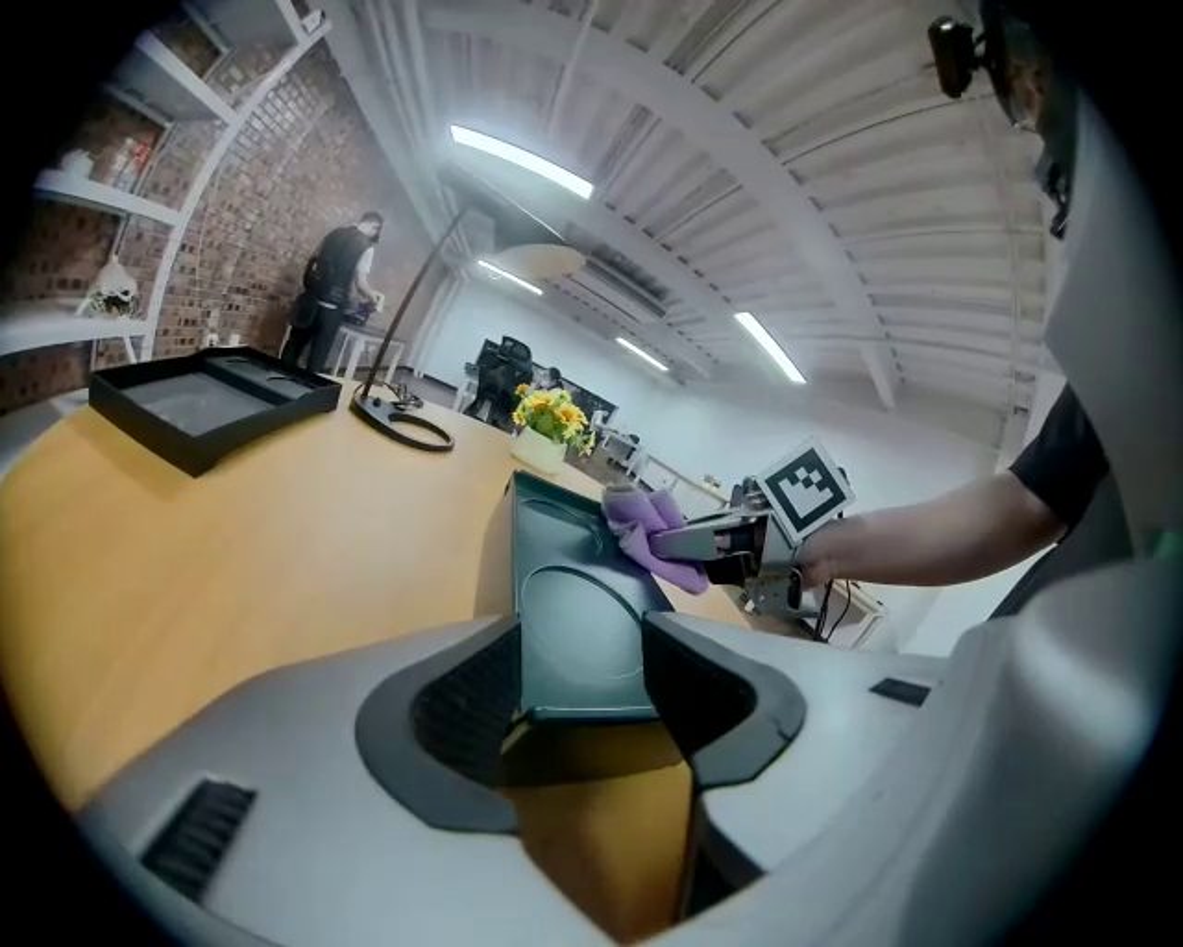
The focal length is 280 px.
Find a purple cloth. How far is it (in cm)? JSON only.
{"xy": [634, 515], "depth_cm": 27.4}
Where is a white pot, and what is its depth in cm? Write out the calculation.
Location: (531, 448)
Endpoints: (514, 438), (563, 463)
Span in the image = √((563 - 514)² + (463 - 438)²) = 55 px
Actual span ≈ 13.1 cm
Distance from the camera = focal length × actual span / span in the image = 280 × 13.1 / 55 = 66.7 cm
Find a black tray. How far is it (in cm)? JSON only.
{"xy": [581, 596], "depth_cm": 17.3}
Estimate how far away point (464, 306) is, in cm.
442.4
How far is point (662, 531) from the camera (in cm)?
26.9
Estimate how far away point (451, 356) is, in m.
4.562
